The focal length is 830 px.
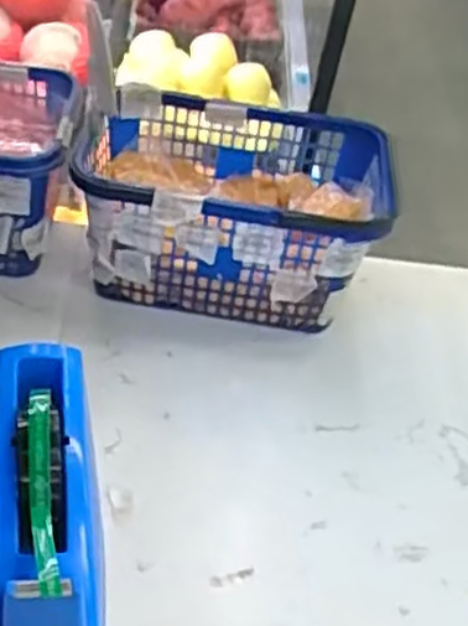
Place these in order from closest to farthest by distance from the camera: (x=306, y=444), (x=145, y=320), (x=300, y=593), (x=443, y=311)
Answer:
1. (x=300, y=593)
2. (x=306, y=444)
3. (x=145, y=320)
4. (x=443, y=311)

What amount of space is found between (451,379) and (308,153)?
0.260 m

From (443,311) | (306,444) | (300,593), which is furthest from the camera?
(443,311)

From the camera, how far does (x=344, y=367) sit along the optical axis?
751mm

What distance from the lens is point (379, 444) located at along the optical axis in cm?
69.0

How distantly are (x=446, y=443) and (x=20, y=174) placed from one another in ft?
1.368

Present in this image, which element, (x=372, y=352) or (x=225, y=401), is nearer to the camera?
(x=225, y=401)

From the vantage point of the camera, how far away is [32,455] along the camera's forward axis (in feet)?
1.583

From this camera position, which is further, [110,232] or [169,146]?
[169,146]

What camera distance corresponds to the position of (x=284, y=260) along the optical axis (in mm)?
719

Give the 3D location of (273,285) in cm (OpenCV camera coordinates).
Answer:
(3.3, -2.2, 73.9)

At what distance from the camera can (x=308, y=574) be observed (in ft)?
1.885

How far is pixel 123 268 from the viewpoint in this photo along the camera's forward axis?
2.441 ft

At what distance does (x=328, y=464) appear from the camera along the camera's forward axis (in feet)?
2.164

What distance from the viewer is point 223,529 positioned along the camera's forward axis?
0.593 m

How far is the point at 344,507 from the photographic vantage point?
0.628 meters

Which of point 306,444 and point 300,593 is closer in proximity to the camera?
point 300,593

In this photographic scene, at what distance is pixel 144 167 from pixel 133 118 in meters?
0.047

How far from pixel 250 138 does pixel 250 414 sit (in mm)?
292

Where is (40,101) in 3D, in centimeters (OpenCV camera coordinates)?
(-19.2, -20.5, 84.0)

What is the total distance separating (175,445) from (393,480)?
0.573ft

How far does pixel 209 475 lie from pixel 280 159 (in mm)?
354

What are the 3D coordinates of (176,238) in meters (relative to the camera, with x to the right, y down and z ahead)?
(-0.049, -0.060, 0.712)
